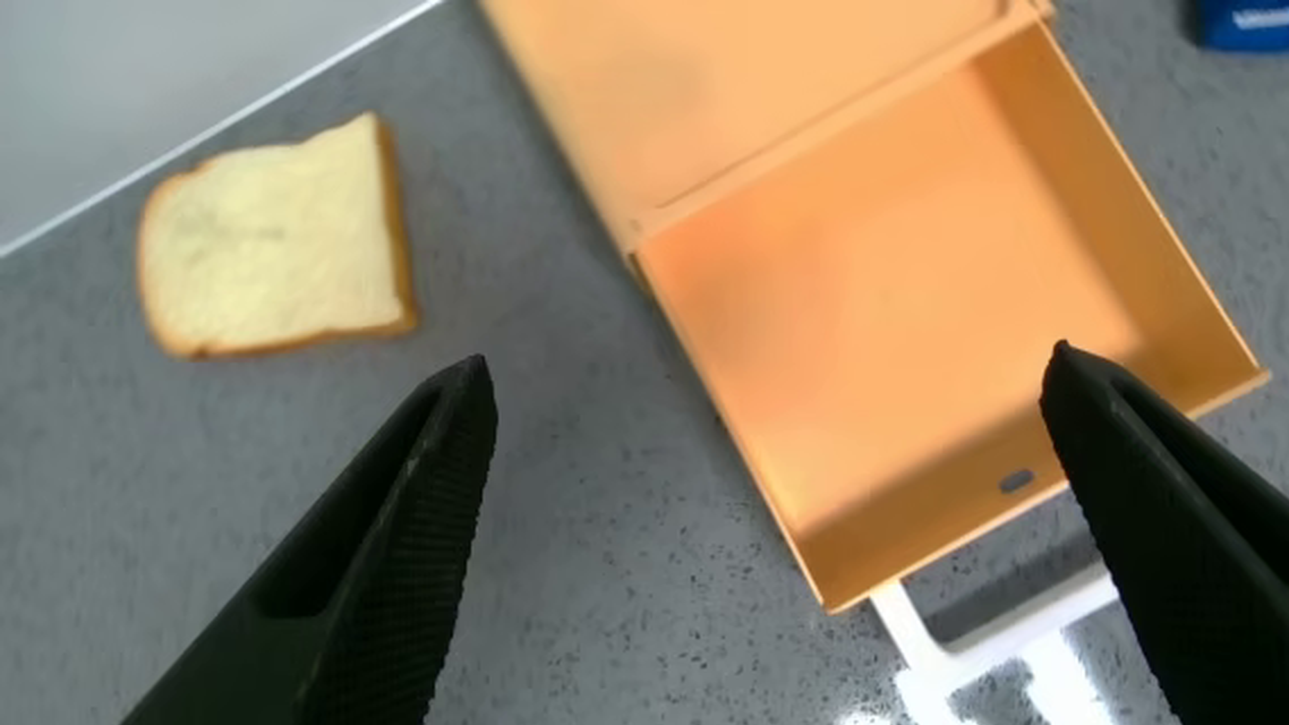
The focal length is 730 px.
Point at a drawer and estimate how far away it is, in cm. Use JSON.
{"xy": [952, 318], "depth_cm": 35.1}
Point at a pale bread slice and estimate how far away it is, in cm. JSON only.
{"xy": [275, 239], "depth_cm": 36.2}
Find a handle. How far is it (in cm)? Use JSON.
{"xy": [1027, 628], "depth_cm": 30.4}
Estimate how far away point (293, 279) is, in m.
0.359
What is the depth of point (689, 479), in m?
0.352
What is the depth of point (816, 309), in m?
0.355
